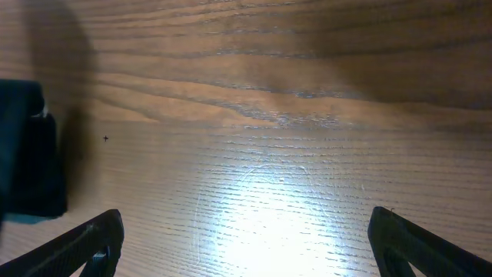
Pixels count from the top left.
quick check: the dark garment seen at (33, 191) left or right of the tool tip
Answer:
left
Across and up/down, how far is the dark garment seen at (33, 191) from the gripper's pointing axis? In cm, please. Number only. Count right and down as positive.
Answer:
[-18.8, 6.3]
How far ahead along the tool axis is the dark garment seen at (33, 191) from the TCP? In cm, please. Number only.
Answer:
10.7
